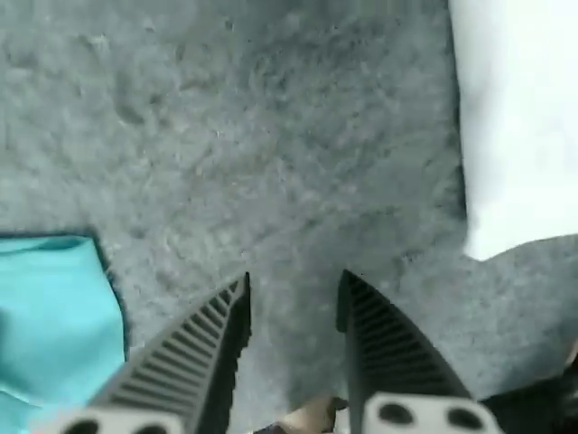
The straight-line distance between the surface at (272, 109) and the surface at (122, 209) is 0.085 meters.
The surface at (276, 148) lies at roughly 0.183 meters from the camera.
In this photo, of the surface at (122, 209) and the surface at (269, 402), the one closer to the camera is the surface at (122, 209).
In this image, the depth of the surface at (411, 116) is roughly 0.179 meters.
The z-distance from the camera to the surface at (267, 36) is 0.163 meters.
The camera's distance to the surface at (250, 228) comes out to 0.200 meters.
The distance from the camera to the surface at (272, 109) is 0.176 meters.
